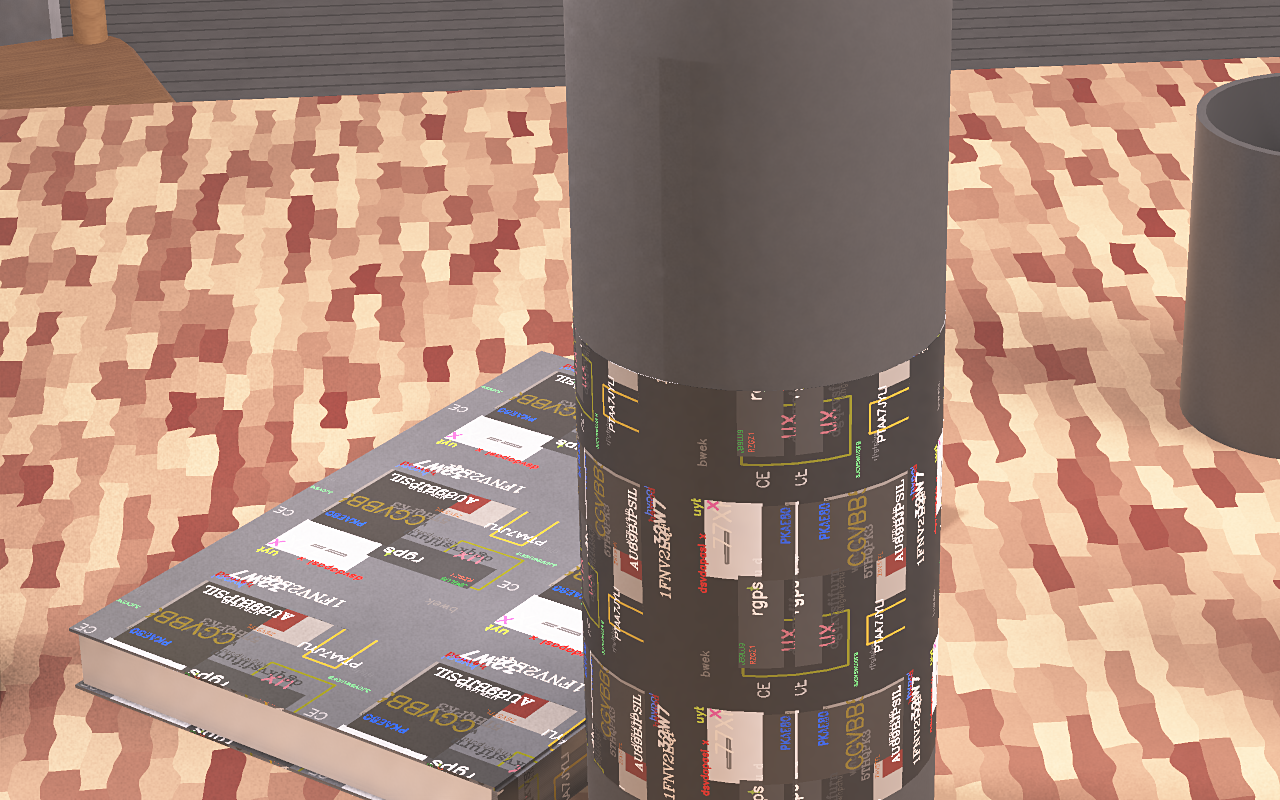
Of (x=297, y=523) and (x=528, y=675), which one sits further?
(x=297, y=523)

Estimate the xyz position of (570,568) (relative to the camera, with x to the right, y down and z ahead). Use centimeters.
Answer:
(-2.0, 4.9, 93.5)

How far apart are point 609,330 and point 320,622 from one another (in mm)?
207

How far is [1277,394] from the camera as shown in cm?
102.3

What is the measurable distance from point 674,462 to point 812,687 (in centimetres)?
6.6

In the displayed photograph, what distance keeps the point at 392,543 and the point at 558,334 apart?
0.643ft

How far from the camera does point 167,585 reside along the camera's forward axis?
930 millimetres

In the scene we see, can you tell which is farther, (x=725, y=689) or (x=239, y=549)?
(x=239, y=549)

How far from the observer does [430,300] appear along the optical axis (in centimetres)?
115.9

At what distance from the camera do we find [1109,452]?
1039 mm

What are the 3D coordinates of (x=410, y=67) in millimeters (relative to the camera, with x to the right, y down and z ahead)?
(-282, -408, 3968)

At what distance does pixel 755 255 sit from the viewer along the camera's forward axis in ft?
2.330

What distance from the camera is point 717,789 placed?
771 mm

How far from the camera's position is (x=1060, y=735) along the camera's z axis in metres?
0.884

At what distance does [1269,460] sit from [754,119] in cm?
38.7

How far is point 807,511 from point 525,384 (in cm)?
32.0

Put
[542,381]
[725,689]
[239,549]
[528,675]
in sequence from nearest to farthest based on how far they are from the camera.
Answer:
[725,689], [528,675], [239,549], [542,381]

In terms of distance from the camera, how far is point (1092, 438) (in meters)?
1.048

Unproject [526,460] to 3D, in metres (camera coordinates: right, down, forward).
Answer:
(-0.035, 0.019, 0.998)

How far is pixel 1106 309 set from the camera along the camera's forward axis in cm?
114.0

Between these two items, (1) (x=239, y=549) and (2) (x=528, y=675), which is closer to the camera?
(2) (x=528, y=675)

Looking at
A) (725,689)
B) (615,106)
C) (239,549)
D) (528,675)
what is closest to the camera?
(615,106)

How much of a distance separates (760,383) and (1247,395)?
0.348 m
